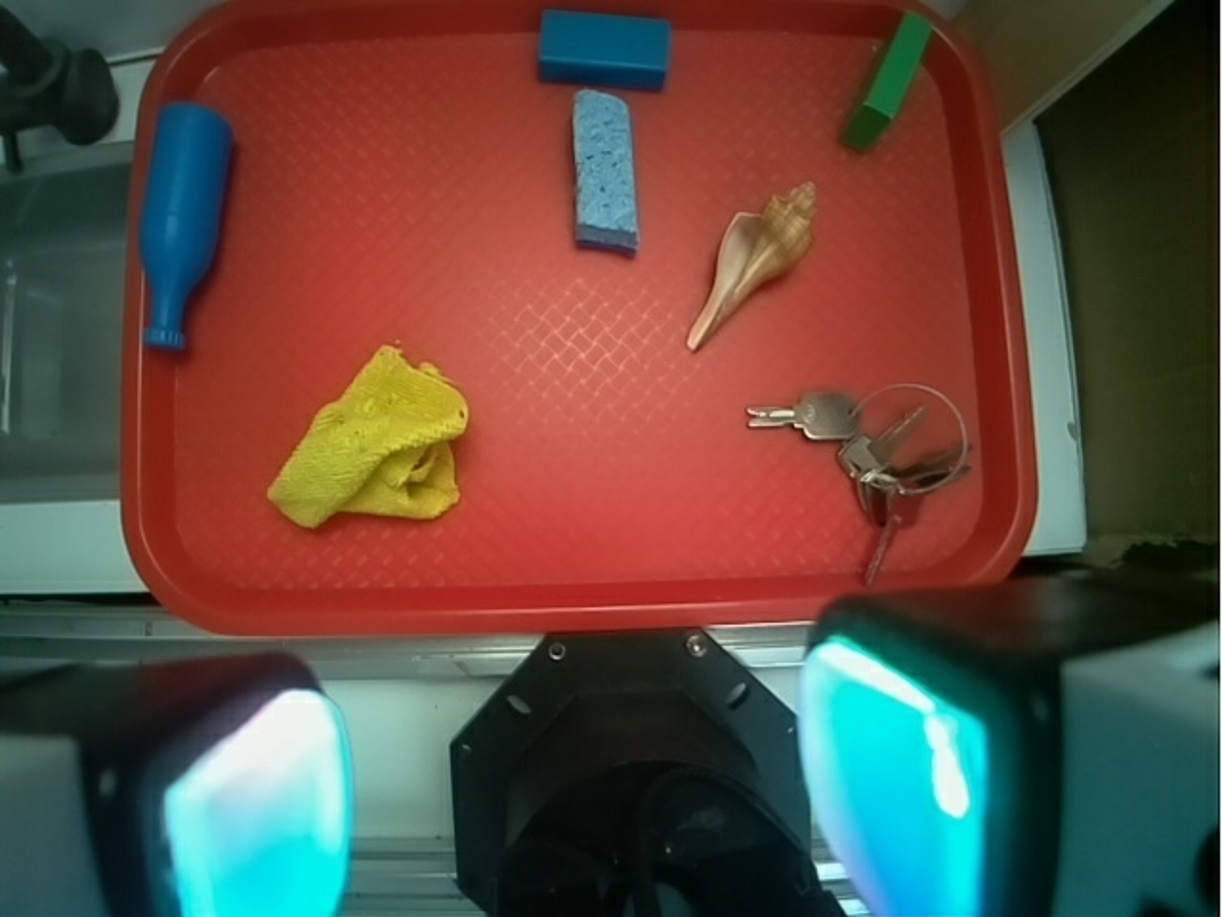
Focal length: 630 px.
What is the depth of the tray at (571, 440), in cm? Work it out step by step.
True span ≈ 37.7 cm
Edges: (125, 318), (1022, 318)
Span in pixels = 1022 - 125 = 897 px
Depth = focal length · true span / span in pixels = 630 · 37.7 / 897 = 26.5 cm
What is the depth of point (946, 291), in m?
0.27
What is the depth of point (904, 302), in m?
0.27
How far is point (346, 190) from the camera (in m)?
0.27
